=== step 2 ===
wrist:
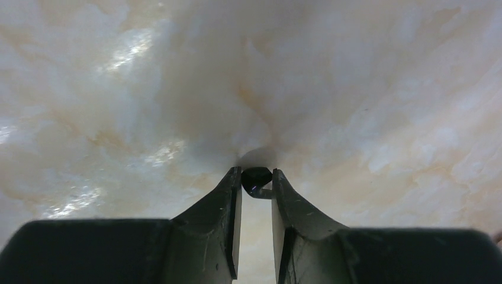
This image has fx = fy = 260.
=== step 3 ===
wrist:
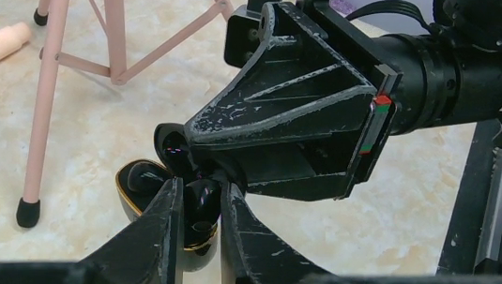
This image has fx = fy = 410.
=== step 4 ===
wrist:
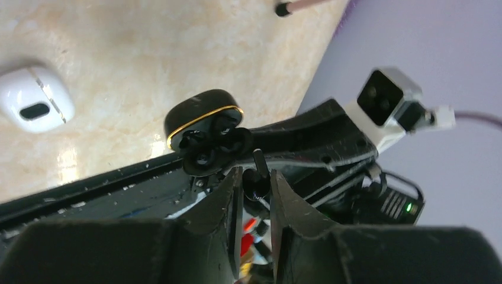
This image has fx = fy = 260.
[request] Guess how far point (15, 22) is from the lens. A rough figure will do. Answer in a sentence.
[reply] That's 7 in.
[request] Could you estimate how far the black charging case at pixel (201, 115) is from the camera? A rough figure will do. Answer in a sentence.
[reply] It's 6 in away.
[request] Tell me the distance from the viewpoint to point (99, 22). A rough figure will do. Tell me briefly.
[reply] Somewhere near 9 in.
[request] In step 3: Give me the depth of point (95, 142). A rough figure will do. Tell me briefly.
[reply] Around 17 in.
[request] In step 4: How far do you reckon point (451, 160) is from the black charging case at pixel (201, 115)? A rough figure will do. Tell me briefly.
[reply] 25 in
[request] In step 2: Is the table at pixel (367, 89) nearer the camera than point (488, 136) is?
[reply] yes
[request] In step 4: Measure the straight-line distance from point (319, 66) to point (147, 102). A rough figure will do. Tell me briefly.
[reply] About 21 in, straight-line.
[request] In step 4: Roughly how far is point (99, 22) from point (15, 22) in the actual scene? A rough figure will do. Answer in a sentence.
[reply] That's roughly 2 in.
